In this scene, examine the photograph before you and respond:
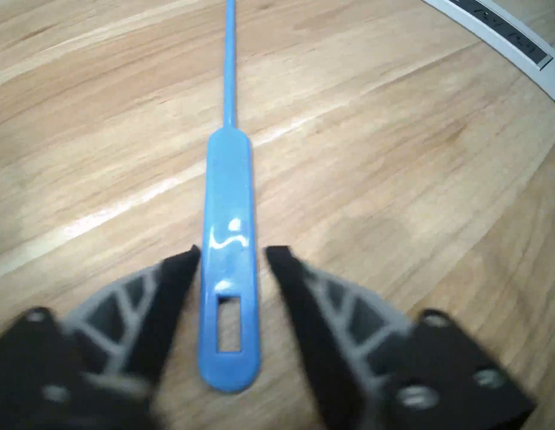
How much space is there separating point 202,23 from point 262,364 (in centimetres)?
22.5

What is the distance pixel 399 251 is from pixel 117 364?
0.376 feet

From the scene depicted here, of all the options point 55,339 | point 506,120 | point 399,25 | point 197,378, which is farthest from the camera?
point 399,25

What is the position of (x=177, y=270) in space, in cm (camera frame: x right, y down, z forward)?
(-3.5, 2.0, 10.0)

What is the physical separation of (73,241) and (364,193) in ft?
0.447

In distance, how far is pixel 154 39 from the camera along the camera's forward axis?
18.2cm

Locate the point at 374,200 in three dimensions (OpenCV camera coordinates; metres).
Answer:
(0.046, -0.006, 0.140)

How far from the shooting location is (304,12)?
213mm

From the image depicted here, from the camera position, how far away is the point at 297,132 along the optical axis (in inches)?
6.08

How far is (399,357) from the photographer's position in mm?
69

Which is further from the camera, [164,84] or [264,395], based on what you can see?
[164,84]

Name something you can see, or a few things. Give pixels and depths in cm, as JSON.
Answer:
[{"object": "fly swatter", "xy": [231, 230], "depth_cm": 11.5}]

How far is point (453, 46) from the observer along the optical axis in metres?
0.214

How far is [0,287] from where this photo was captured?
10.0 centimetres

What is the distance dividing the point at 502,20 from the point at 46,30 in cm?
44.3

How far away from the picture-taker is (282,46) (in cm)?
18.9

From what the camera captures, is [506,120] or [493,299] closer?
[493,299]

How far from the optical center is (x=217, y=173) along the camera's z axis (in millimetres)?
129
